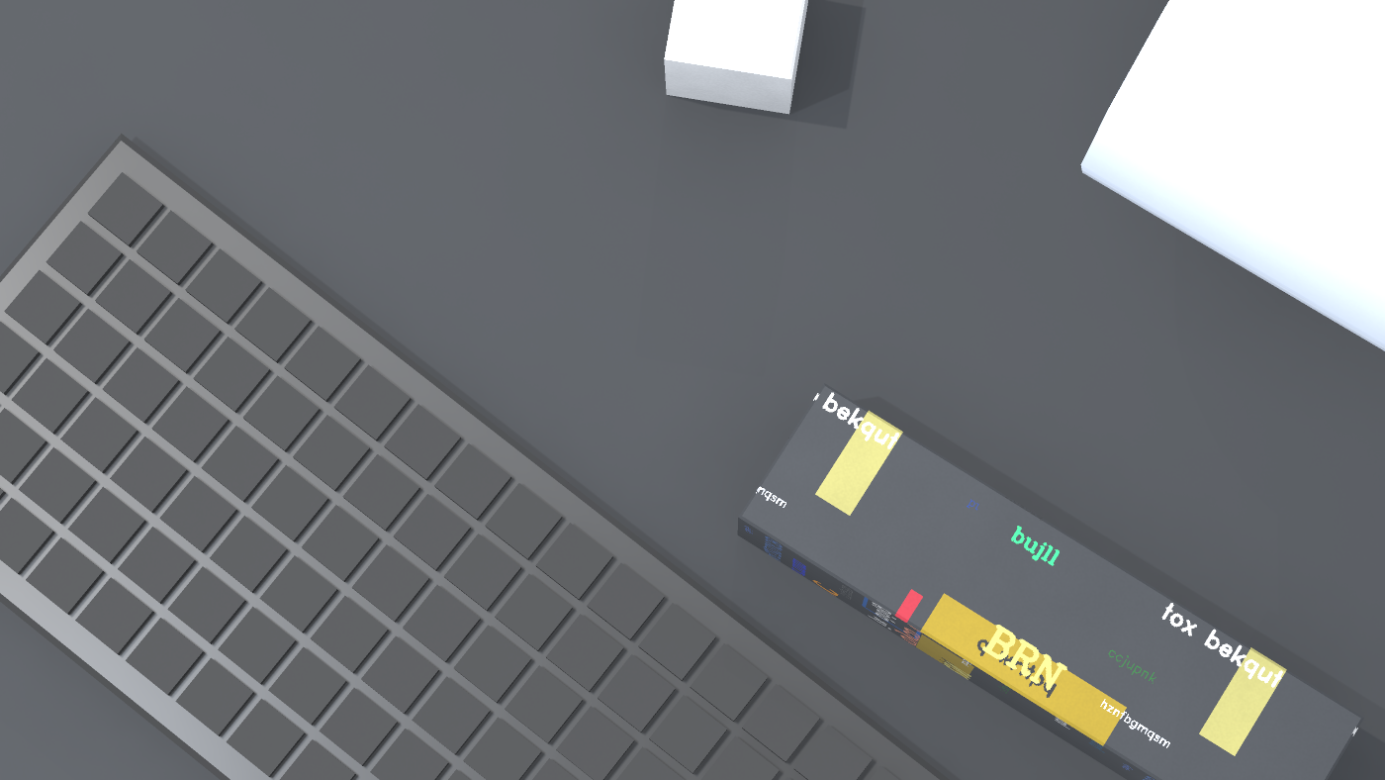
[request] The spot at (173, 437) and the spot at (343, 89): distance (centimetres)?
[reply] 12.1 centimetres
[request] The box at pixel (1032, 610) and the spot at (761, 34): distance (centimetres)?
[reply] 18.6 centimetres
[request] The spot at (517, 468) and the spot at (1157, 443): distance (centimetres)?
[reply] 19.0 centimetres
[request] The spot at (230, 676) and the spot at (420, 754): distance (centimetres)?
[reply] 6.0 centimetres
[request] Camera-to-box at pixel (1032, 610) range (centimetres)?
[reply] 91.0 centimetres
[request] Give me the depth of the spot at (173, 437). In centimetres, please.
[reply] 94.1 centimetres
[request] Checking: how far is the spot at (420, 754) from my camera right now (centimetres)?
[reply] 92.2 centimetres
